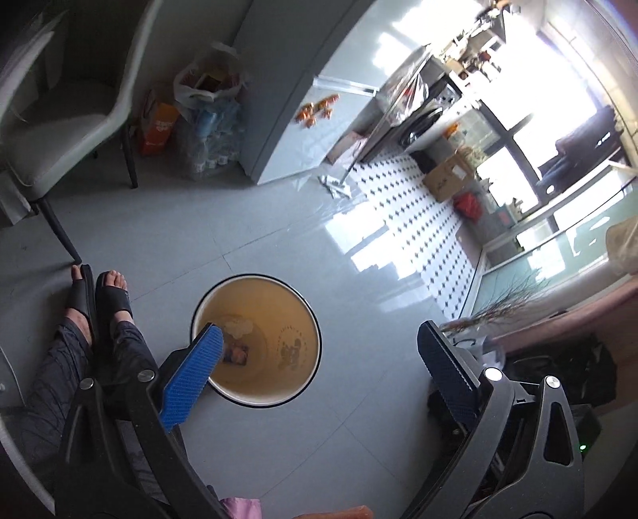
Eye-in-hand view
### What's the depth of the point @ <237, 324> in this frame? In mm, please. Roughly is fine.
roughly 588 millimeters

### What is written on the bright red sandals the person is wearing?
The sandals are black, not red, and no writing can be made out on them.

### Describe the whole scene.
A gripper with two black jaws with blue pads is held above a grey tiled floor, where a round, open container stands near a person's feet. A chair, a bag of plastic bottles and a fridge are along the far side. To the right, a bright area with a dotted floor leads to large windows.

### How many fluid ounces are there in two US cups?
16 US fluid ounces

### Depth to the point @ <235, 355>, please. In mm, please. Roughly is fine.
roughly 552 millimeters

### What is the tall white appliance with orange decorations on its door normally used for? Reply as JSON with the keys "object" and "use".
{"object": "refrigerator", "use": "keeping food and drinks cold"}

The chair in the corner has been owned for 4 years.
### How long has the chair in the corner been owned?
It has been owned for 4 years.

